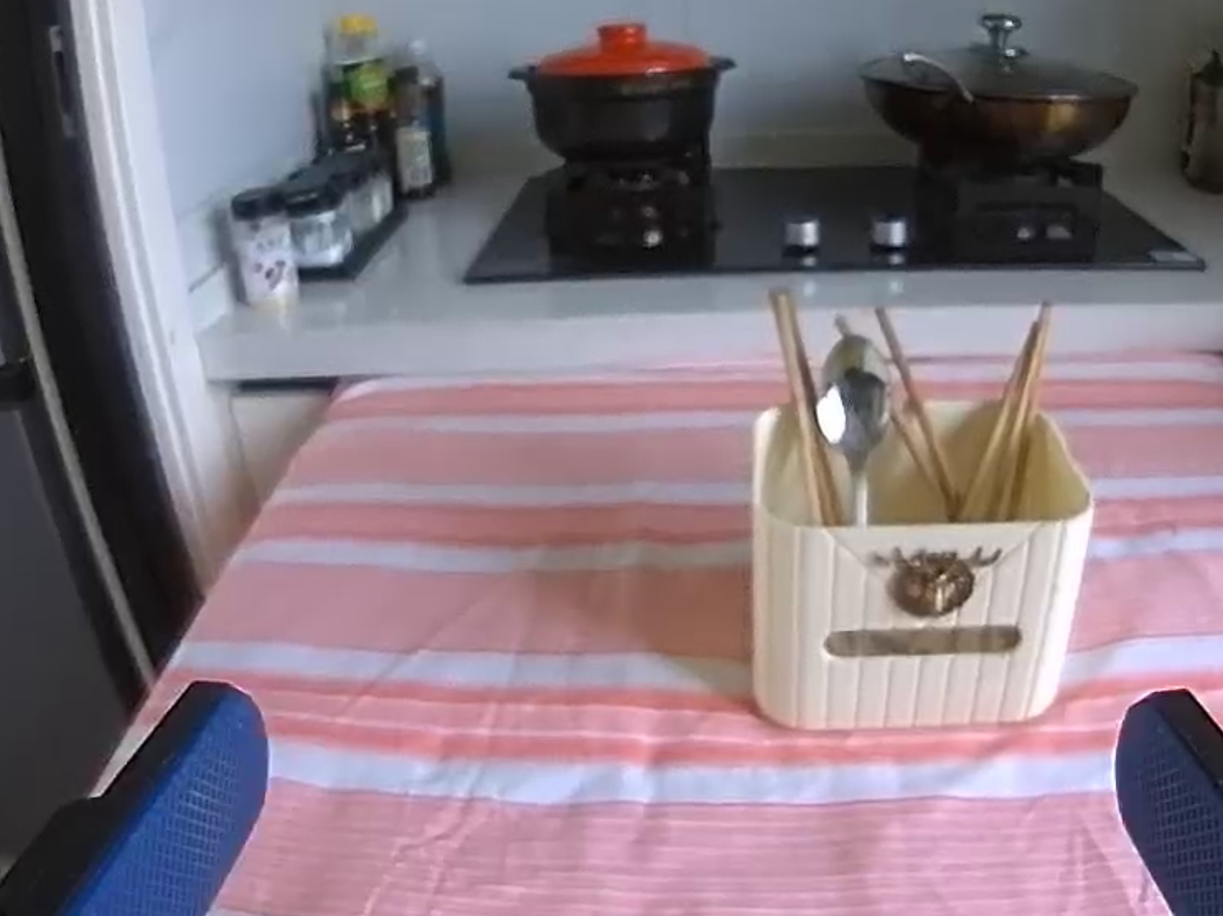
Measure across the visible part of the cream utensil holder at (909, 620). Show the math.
Real span ≈ 15.8 cm
Edge pixels: (752, 570), (1082, 570)
Span in the image = 1082 − 752 = 330 px
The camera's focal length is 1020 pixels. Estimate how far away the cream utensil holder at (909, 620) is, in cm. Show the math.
Distance from the camera = focal length × real span / span in the image = 1020 × 15.8 / 330 = 48.8 cm
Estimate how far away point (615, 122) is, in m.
1.052
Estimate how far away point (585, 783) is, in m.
0.472
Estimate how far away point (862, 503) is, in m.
0.538
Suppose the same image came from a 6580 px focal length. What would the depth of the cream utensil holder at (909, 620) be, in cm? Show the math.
Distance from the camera = focal length × real span / span in the image = 6580 × 15.8 / 330 = 315.0 cm
